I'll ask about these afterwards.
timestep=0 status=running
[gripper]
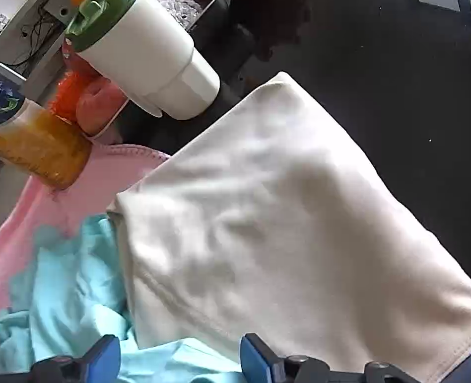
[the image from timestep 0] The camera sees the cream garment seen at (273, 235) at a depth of 22.0 centimeters.
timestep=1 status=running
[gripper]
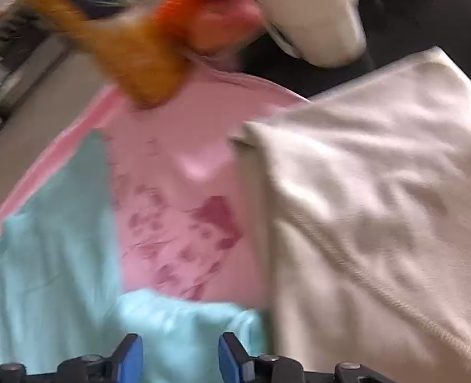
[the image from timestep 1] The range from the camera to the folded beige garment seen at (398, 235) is 19.0 centimeters.
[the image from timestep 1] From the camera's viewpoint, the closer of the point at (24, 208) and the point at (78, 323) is the point at (78, 323).
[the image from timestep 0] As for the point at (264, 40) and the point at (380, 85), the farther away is the point at (264, 40).
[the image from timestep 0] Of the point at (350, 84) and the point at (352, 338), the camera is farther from the point at (350, 84).
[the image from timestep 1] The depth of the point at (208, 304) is 23.5 centimeters.
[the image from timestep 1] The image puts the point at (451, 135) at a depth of 20.6 centimeters.
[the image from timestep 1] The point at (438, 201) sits 18.8 centimeters from the camera.
